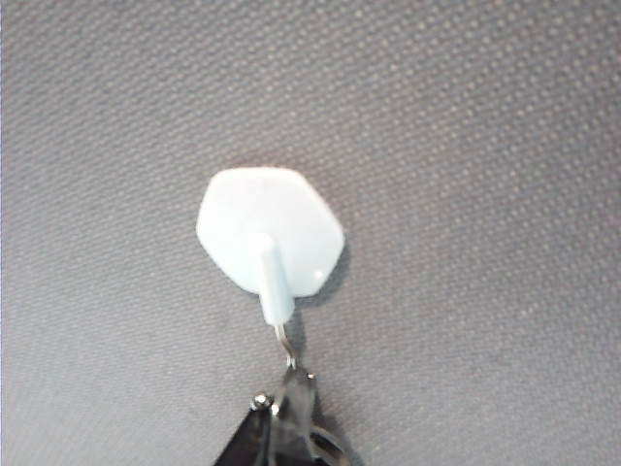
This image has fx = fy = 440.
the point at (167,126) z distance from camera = 8.5 cm
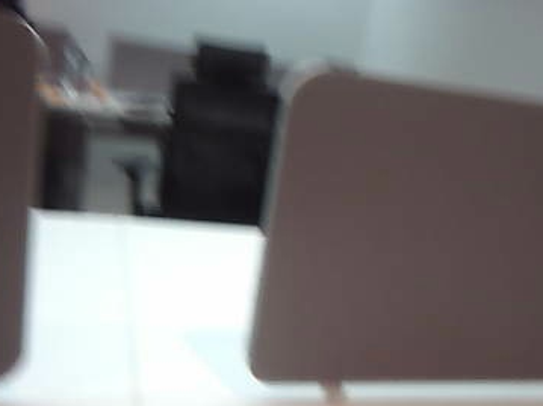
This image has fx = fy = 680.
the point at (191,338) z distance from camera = 81.8 cm
